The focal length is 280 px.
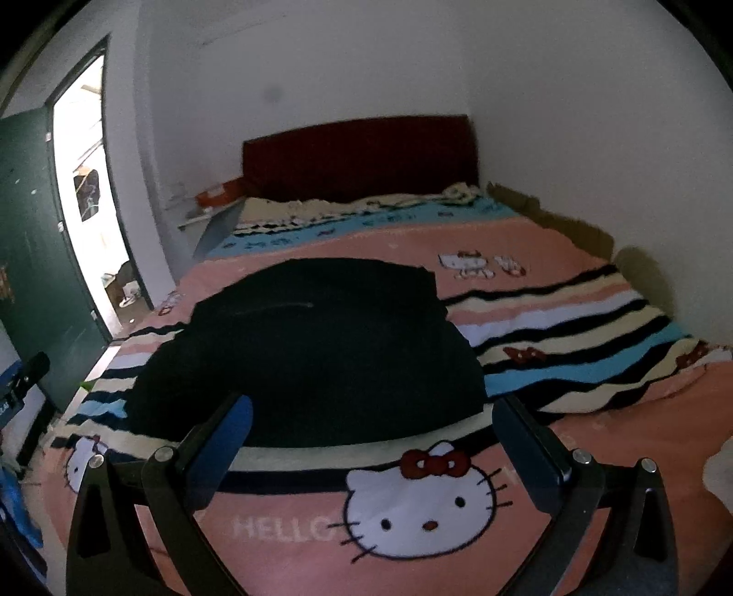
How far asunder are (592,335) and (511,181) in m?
1.110

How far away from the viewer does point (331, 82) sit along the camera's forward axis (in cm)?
133.0

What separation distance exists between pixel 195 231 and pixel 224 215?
0.223 m

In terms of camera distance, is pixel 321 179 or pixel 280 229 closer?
pixel 280 229

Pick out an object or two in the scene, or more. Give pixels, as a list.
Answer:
- bedspread [622,432]

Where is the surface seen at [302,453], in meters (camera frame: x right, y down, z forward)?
(-0.085, 0.171, 0.310)

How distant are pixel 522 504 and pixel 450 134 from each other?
72.36 inches

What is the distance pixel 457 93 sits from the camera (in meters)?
1.375

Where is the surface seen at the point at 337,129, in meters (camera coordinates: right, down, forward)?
(-0.207, -1.104, 1.432)

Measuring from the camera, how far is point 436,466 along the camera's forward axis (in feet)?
0.897

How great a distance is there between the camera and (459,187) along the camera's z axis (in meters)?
1.554

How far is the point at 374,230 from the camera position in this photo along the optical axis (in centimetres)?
114.8

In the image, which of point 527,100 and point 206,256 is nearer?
point 527,100

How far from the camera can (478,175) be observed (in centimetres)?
159.6

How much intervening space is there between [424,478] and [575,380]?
284 mm

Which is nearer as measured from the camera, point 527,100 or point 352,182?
point 527,100

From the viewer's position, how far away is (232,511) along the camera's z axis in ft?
0.734

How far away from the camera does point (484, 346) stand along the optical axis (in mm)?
473
